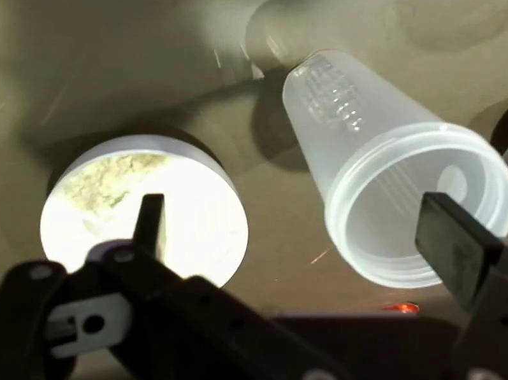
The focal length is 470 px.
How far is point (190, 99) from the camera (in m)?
0.39
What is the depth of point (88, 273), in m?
0.12
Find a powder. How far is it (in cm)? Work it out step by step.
Pixel: (108, 181)
Endpoints: (44, 206), (247, 225)
Size in the image = √((247 − 44)² + (225 − 206)²) = 204 px
Real size ≈ 15.8 cm
Distance from the camera = focal length × real size / size in the image = 470 × 15.8 / 204 = 36.4 cm
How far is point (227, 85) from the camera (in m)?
0.39
